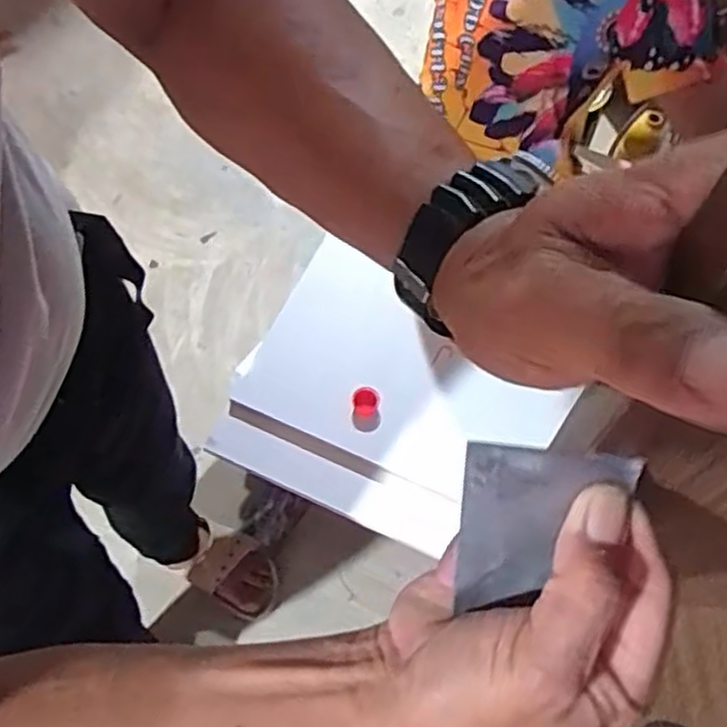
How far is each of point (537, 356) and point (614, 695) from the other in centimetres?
14.5

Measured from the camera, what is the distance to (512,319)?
18.4 centimetres

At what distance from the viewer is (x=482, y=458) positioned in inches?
9.75

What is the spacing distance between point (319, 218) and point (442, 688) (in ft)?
0.637

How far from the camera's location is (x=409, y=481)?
3.802ft

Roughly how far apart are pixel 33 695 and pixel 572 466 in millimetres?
242

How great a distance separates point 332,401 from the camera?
4.002 feet

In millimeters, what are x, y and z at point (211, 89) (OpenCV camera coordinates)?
(-67, -121, 321)

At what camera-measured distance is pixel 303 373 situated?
4.108 feet

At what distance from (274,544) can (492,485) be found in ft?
3.590

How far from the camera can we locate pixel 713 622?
1.677 feet

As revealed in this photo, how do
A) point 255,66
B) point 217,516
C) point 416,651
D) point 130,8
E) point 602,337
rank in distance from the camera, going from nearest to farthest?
point 602,337
point 416,651
point 255,66
point 130,8
point 217,516

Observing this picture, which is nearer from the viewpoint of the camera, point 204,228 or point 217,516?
point 217,516

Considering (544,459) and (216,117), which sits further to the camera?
(216,117)

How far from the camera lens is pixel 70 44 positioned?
1.726 metres

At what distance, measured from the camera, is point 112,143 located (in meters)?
1.701

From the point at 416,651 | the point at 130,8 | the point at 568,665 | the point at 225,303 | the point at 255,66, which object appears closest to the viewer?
the point at 568,665

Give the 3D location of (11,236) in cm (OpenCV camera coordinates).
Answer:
(-18.0, -6.5, 37.3)

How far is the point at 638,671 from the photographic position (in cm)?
25.6

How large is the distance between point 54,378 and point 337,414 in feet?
2.576

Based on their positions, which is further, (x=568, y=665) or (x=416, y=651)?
(x=416, y=651)

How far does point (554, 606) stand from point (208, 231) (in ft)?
4.918

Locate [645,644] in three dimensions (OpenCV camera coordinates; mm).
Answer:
(99, 99, 257)
